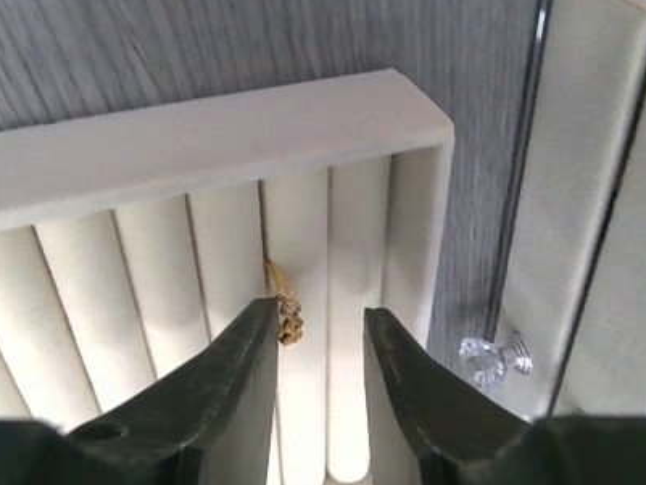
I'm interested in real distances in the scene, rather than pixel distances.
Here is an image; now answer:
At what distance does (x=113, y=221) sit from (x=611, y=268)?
0.368 feet

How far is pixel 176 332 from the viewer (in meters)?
0.151

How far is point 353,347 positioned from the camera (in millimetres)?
173

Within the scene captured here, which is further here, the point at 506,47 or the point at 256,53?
the point at 506,47

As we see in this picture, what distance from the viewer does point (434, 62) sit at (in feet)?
0.481

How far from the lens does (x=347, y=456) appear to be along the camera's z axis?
0.206m

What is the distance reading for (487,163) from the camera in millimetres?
172

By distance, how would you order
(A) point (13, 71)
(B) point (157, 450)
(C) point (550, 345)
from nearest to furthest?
(B) point (157, 450), (A) point (13, 71), (C) point (550, 345)

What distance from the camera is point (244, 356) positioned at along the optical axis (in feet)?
0.351

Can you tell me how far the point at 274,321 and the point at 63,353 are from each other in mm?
49

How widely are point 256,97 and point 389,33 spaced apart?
0.108 ft

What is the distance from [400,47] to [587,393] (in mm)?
104

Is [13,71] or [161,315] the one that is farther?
[161,315]

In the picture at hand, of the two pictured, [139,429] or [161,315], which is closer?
[139,429]

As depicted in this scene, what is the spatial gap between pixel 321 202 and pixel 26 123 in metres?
0.062

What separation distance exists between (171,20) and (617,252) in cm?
10.8

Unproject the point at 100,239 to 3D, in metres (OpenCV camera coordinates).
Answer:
(-0.045, -0.001, 0.129)

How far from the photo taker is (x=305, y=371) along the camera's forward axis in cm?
17.2

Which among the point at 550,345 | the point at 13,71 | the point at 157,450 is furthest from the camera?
the point at 550,345

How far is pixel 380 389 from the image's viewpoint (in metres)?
0.106

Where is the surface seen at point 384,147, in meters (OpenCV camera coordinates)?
(0.012, -0.018, 0.119)

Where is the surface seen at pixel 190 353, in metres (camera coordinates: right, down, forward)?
(-0.033, 0.028, 0.157)

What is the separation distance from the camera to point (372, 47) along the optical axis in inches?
5.48
